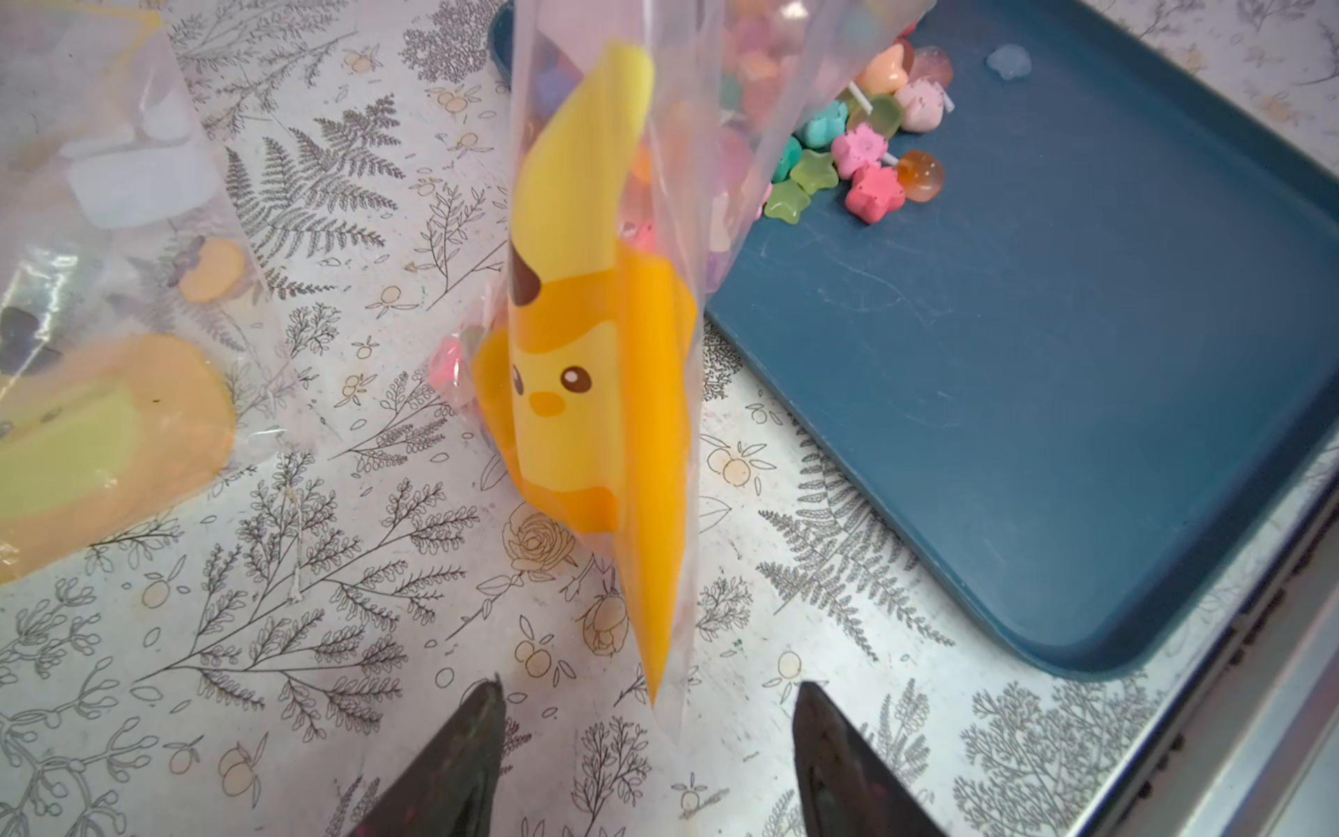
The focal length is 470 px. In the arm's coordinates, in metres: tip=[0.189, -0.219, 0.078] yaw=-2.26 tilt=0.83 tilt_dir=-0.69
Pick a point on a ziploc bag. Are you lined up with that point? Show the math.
Ziploc bag: pixel (141, 390)
Going straight down, the gripper lands at: (653, 667)
Error right in the picture ≈ -0.205 m
Error up in the picture ≈ 0.094 m
Picture right, in the arm's axes = (cos(yaw), sin(yaw)) = (cos(-2.26), sin(-2.26)) = (-0.636, -0.772)
Picture up, in the arm's axes = (-sin(yaw), cos(yaw)) = (0.772, -0.636)
Move = error right × picture right + error up × picture up = -0.205 × (-0.636, -0.772) + 0.094 × (0.772, -0.636) = (0.203, 0.098) m
Target = tip + move = (0.189, -0.219) + (0.203, 0.098) = (0.392, -0.121) m
Length of the move = √(0.203² + 0.098²) = 0.225 m
Lined up (within 0.02 m)? 0.225 ≥ 0.02, so no
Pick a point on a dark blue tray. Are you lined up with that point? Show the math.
Dark blue tray: pixel (1053, 356)
Going straight down, the gripper lands at: (653, 667)
Error right in the picture ≈ 0.163 m
Error up in the picture ≈ 0.107 m
Picture right, in the arm's axes = (cos(yaw), sin(yaw)) = (cos(-2.26), sin(-2.26)) = (-0.636, -0.772)
Picture up, in the arm's axes = (-sin(yaw), cos(yaw)) = (0.772, -0.636)
Move = error right × picture right + error up × picture up = 0.163 × (-0.636, -0.772) + 0.107 × (0.772, -0.636) = (-0.021, -0.194) m
Target = tip + move = (0.189, -0.219) + (-0.021, -0.194) = (0.168, -0.413) m
Length of the move = √((-0.021)² + (-0.194)²) = 0.195 m
Lined up (within 0.02 m)? 0.195 ≥ 0.02, so no
